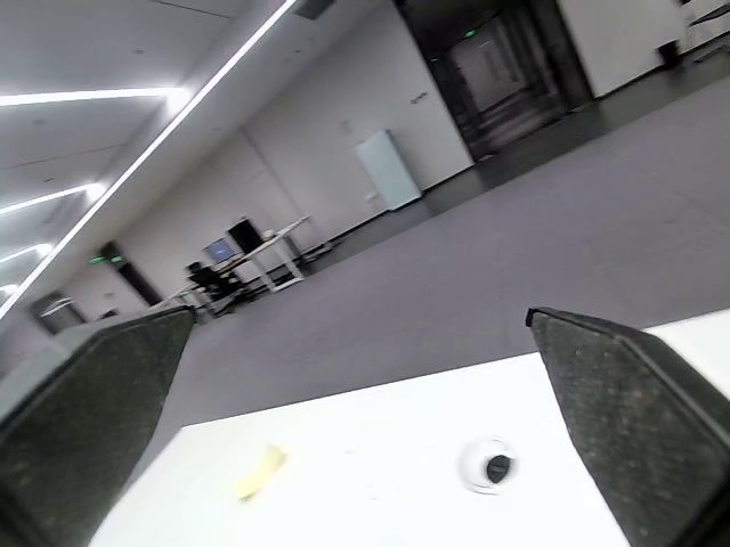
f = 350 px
Camera-to-point (6, 417) range?
The distance between the lens and point (6, 417) is 4.6 cm.
Camera-to-point (172, 318) range?
The distance between the lens and point (172, 318) is 8.5 cm.
Camera-to-point (364, 403) range?
The distance between the lens and point (364, 403) is 48.6 cm.
Camera-to-point (103, 443) range?
The distance between the lens and point (103, 443) is 6.3 cm.
Camera-to-point (421, 430) range?
The distance between the lens and point (421, 430) is 38.6 cm.
Camera-to-point (716, 482) range?
The distance between the lens and point (716, 482) is 4.8 cm.
